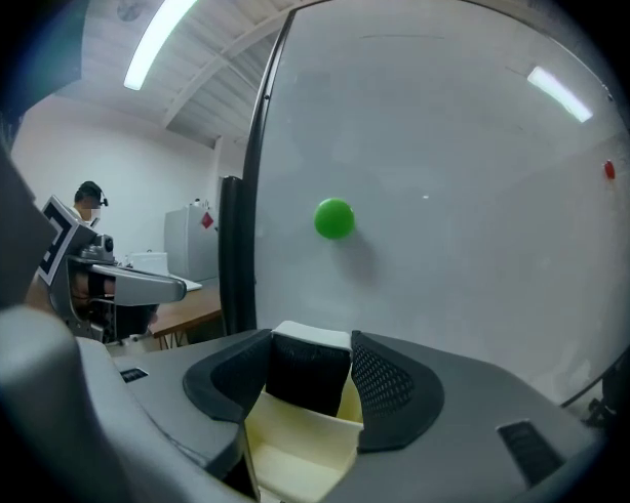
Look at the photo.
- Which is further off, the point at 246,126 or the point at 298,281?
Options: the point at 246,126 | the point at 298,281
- the point at 246,126
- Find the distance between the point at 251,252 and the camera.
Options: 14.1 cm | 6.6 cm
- 14.1 cm
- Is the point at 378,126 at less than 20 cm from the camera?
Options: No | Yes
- Yes
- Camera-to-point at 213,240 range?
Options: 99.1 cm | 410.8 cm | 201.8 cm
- 201.8 cm
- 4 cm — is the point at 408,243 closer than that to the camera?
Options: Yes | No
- No
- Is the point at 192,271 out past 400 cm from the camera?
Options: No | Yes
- No
